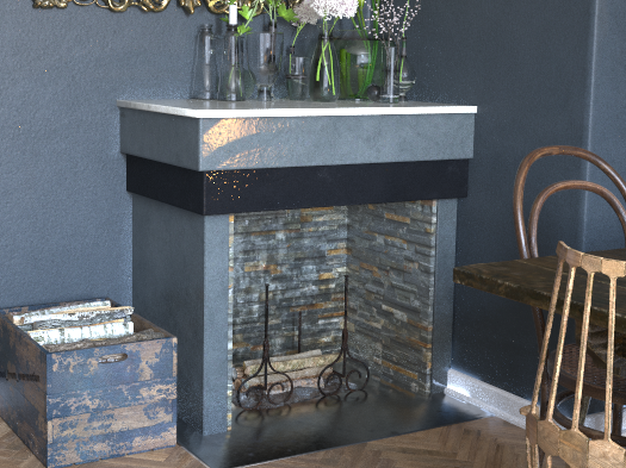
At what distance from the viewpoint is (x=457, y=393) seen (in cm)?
356

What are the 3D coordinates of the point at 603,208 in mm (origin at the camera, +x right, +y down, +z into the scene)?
(843, -74, 3097)

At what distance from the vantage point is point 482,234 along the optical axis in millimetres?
3445

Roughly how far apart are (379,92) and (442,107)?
28 centimetres

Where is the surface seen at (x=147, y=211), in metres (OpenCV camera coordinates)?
(-0.53, -0.07, 3.39)

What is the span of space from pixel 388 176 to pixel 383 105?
0.24 m

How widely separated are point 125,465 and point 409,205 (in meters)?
1.30

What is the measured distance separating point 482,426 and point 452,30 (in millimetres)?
1284

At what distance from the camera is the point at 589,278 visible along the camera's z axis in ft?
5.15

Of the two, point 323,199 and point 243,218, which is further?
point 243,218

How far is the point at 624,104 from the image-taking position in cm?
308

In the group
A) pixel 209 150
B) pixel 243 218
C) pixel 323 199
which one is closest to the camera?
pixel 209 150

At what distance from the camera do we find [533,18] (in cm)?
317

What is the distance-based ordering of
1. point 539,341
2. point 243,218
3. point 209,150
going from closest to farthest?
point 539,341 < point 209,150 < point 243,218

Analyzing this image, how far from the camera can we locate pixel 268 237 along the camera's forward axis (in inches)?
148

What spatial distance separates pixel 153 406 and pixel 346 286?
0.82 meters

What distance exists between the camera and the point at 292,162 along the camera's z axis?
122 inches

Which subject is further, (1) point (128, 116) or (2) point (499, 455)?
(1) point (128, 116)

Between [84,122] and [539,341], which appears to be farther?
[84,122]

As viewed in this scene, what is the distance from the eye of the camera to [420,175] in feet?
11.1

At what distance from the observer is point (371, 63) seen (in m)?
3.53

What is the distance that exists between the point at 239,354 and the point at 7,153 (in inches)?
42.9

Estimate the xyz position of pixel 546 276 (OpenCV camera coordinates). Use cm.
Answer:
(44, 8, 200)
